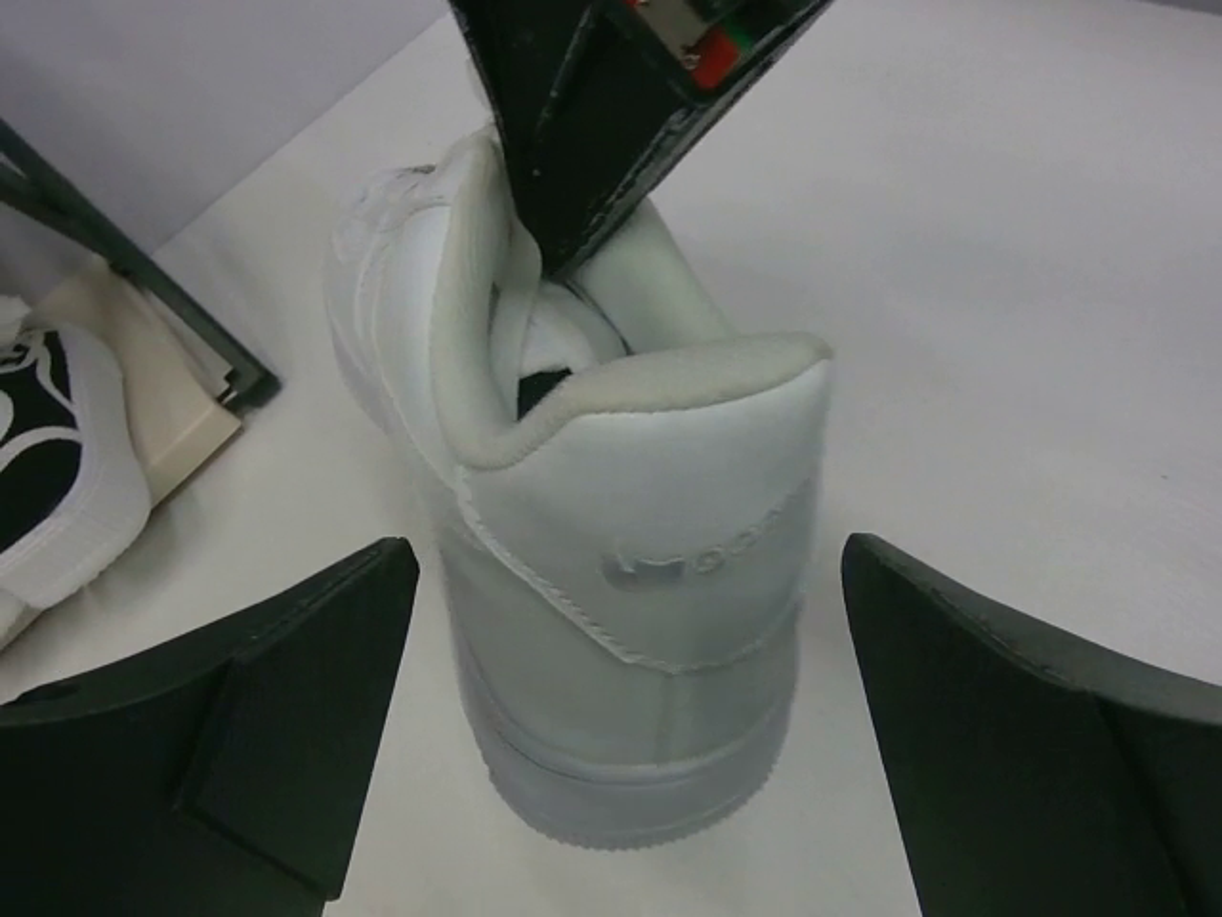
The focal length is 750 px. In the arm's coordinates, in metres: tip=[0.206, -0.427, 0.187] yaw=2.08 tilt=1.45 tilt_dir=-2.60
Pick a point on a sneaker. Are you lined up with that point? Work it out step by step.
Sneaker: pixel (613, 449)
Where the gripper would land if lowered straight down: (750, 737)
Gap right in the picture: about 0.013 m, after correcting for the viewing angle (in raw pixels, the point is left of the landing spot)
Gap up in the picture: about -0.011 m, after correcting for the viewing angle (in raw pixels, the point is above the landing spot)
Picture right, in the arm's axes = (cos(yaw), sin(yaw)) = (cos(2.08), sin(2.08)) = (-0.487, 0.873)
Picture up, in the arm's axes = (-sin(yaw), cos(yaw)) = (-0.873, -0.487)
Move = gap right * picture right + gap up * picture up = 0.013 * (-0.487, 0.873) + (-0.011) * (-0.873, -0.487) = (0.003, 0.017) m
New position = tip + move = (0.206, -0.427) + (0.003, 0.017) = (0.209, -0.410) m
Length of the move = sqrt(0.003^2 + 0.017^2) = 0.017 m
Lined up (within 0.02 m)? 0.017 < 0.02, so yes
